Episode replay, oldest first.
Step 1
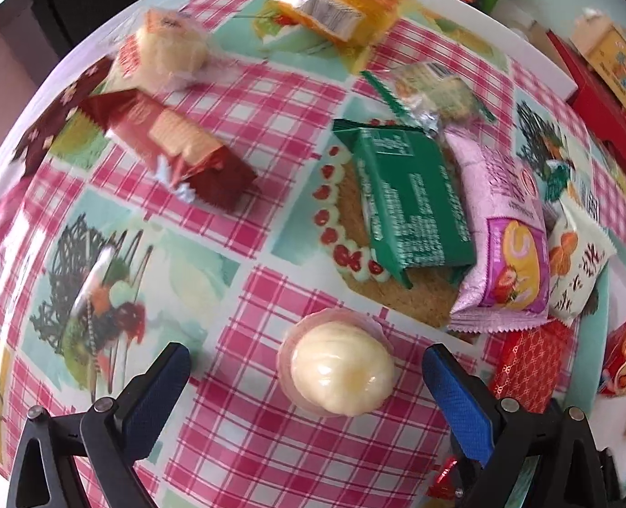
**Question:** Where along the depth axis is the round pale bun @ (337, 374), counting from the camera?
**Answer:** 8.0cm.

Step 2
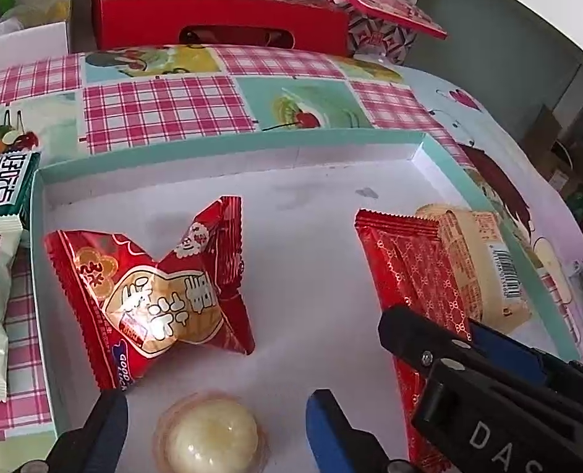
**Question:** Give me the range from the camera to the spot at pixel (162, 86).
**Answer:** 28.2cm.

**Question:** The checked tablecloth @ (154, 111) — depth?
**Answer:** 26.4cm.

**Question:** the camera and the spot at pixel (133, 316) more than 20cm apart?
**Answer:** No.

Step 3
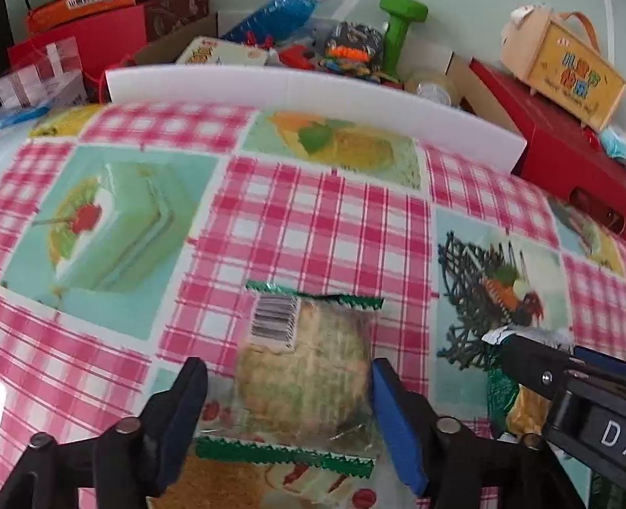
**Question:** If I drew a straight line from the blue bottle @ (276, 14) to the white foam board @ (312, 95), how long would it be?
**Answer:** 25.9cm.

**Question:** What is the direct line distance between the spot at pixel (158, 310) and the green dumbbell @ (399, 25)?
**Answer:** 49.4cm.

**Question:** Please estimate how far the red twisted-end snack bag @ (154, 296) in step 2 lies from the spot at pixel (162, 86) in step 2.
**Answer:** 22.2cm.

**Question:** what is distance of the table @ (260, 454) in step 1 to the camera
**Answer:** 10.0cm.

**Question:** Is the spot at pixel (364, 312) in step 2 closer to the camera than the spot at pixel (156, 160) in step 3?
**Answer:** No.

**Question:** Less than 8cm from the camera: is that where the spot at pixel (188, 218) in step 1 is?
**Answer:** No.

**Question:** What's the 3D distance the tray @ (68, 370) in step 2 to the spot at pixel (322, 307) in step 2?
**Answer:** 13.0cm.

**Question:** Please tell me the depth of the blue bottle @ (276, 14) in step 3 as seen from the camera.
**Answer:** 36.5cm.

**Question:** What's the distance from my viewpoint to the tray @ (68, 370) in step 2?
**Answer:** 13.7cm.

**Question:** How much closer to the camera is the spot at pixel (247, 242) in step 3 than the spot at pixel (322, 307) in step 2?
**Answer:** 4.1cm.

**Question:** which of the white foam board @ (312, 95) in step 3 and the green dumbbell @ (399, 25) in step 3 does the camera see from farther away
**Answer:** The green dumbbell.

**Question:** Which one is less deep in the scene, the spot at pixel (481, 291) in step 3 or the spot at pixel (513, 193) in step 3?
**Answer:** The spot at pixel (481, 291) in step 3.

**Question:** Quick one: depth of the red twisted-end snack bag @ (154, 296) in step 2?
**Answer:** 12.2cm.

